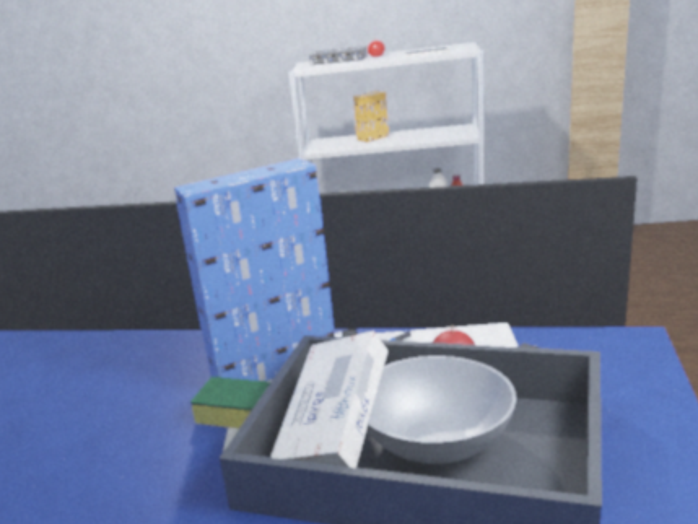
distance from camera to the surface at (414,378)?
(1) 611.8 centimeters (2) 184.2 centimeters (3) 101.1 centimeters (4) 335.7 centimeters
(3) 101.1 centimeters
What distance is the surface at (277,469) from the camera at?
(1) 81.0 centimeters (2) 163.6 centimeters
(1) 81.0 centimeters
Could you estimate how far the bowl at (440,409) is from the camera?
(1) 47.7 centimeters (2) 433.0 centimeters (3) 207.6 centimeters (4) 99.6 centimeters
(4) 99.6 centimeters
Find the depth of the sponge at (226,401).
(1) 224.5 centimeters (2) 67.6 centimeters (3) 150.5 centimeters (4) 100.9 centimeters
(4) 100.9 centimeters
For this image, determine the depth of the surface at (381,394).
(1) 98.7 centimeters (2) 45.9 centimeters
(1) 98.7 centimeters
